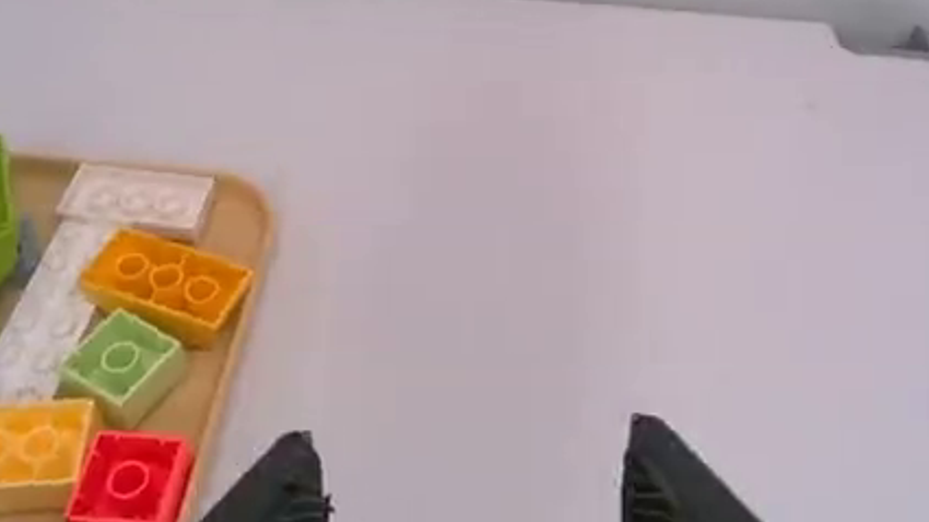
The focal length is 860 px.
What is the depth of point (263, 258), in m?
0.378
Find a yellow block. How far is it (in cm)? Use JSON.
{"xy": [18, 453], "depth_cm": 29.2}
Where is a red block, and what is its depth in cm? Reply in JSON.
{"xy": [132, 490], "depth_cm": 29.1}
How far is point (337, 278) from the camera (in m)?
0.385
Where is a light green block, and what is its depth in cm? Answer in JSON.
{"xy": [123, 368], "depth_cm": 31.8}
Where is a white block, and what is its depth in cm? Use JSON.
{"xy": [136, 199], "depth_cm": 39.5}
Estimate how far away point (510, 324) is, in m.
0.374
